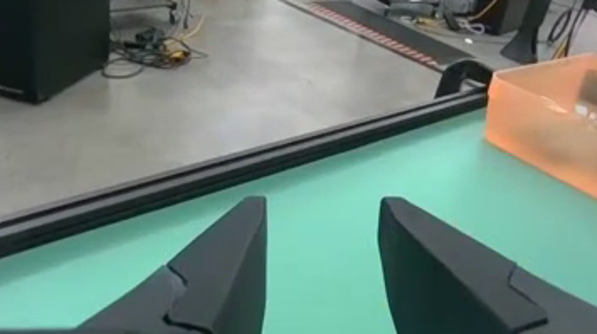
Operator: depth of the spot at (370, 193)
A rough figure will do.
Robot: 0.4 m.
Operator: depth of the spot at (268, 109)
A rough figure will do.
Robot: 2.6 m.
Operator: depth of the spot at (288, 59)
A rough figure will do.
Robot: 3.2 m.
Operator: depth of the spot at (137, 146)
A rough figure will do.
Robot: 2.1 m.
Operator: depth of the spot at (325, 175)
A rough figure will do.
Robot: 0.4 m.
